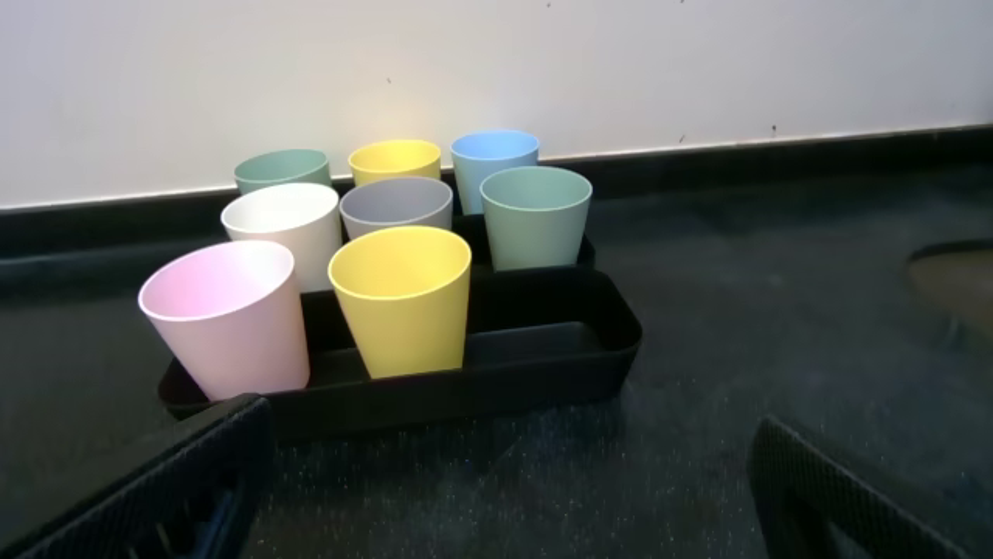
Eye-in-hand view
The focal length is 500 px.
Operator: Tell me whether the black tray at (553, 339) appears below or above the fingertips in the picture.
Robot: In the picture, the black tray at (553, 339) is above the fingertips.
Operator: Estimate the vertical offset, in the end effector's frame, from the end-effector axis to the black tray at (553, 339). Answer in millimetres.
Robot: The up/down move of the end effector in its own frame that lines it up with the black tray at (553, 339) is 110 mm down.
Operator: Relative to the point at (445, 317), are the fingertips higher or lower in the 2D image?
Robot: The fingertips are lower in the 2D image.
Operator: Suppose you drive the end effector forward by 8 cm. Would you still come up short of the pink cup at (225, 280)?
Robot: Yep.
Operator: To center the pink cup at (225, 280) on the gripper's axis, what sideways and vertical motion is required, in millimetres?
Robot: To center the pink cup at (225, 280) on the tool axis, the gripper moves 162 mm left and 54 mm down.
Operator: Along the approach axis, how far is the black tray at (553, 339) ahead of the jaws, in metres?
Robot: Looks like 0.21 m.
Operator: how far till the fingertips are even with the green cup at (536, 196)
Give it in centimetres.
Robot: Looks like 29 cm.
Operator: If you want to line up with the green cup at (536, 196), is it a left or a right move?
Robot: Right, I think.
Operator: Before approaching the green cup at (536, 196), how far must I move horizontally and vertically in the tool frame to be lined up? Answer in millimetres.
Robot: To center the green cup at (536, 196) on the tool axis, the gripper moves 18 mm right and 37 mm down.
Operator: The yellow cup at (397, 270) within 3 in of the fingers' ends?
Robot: Nope.
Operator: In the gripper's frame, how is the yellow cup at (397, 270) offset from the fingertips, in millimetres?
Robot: The gripper should go 66 mm left, 56 mm down and 199 mm forward.
